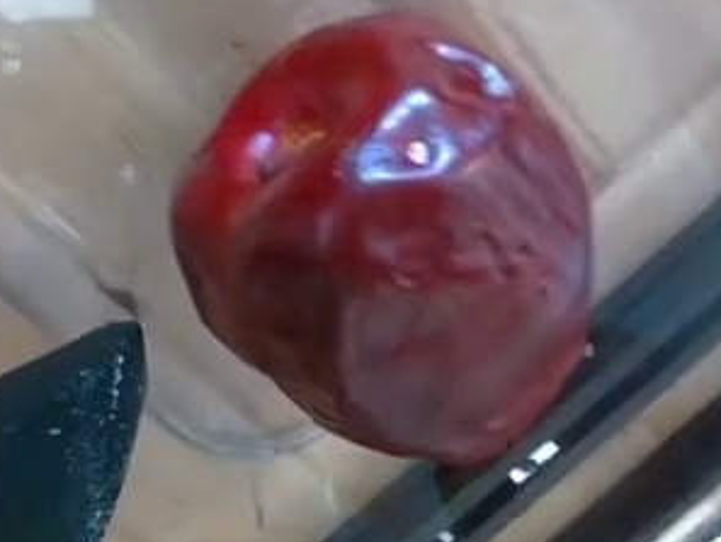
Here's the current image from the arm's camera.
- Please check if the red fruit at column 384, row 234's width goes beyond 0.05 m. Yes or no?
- yes
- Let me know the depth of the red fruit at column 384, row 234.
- roughly 11.7 cm
